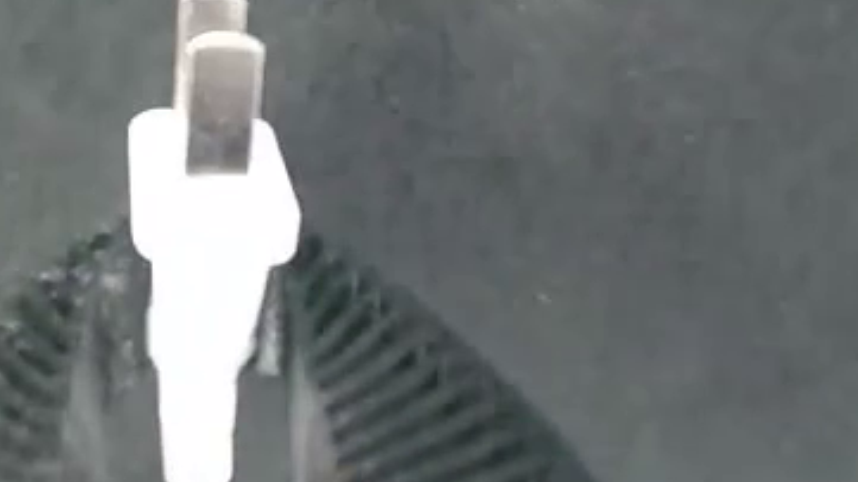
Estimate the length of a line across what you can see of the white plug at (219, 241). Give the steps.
Actual size ≈ 1.7 cm
Edges: (142, 252), (297, 231)
Size in pixels = √((297 − 142)² + (252 − 231)²) = 156 px
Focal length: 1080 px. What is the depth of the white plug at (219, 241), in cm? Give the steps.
Distance = focal length × actual size ÷ size in pixels = 1080 × 1.7 ÷ 156 = 11.8 cm
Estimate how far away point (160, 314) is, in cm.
11.7
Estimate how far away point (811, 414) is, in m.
0.18
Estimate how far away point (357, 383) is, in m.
0.10
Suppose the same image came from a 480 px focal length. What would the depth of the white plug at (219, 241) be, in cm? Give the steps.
Distance = focal length × actual size ÷ size in pixels = 480 × 1.7 ÷ 156 = 5.2 cm
